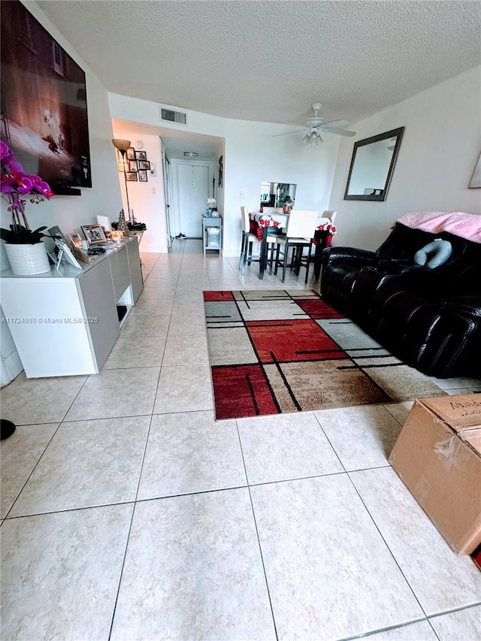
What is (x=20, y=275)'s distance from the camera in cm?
139

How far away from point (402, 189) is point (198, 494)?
418 centimetres

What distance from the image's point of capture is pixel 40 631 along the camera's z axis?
0.68 m

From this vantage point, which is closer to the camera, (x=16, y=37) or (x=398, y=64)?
(x=16, y=37)

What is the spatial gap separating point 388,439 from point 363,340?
1090 millimetres

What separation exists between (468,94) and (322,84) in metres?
1.50

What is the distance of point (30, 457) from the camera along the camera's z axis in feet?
3.73

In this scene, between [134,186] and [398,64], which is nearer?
[398,64]

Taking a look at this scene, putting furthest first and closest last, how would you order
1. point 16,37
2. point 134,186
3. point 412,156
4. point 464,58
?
point 134,186 > point 412,156 > point 464,58 > point 16,37

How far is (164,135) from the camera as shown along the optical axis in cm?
434

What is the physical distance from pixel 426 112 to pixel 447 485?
4035 mm

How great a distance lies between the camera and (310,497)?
1.04 metres

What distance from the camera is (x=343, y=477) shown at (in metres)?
1.12

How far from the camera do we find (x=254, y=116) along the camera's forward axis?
4.18 m

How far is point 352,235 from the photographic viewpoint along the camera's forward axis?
14.6ft

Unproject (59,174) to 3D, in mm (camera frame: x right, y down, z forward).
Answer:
(-1397, -1127, 1927)

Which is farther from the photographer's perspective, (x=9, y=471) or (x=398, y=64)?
(x=398, y=64)

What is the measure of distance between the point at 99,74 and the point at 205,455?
4126mm

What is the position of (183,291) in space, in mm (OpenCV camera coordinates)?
(-729, -367, 3205)

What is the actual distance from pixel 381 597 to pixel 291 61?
152 inches

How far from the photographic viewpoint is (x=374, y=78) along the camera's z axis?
110 inches

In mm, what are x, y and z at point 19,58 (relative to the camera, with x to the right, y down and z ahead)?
(-1304, -1541, 1469)

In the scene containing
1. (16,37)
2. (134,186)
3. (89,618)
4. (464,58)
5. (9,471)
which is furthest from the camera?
(134,186)
